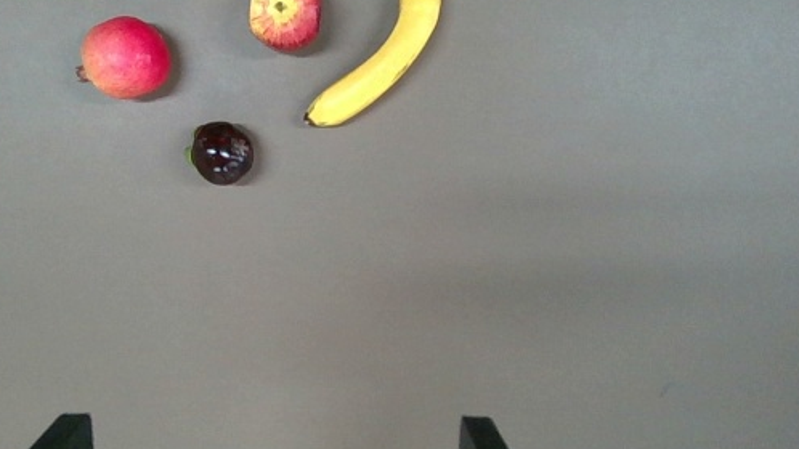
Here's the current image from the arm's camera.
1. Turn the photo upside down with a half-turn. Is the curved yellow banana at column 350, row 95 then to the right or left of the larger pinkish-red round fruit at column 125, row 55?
left
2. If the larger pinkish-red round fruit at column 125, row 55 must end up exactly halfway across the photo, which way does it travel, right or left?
right
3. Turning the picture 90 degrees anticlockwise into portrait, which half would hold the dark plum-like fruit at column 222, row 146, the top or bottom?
bottom
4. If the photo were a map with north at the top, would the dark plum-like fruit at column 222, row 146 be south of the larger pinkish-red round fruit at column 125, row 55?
yes
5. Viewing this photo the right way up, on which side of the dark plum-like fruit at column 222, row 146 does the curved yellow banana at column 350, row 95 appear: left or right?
right
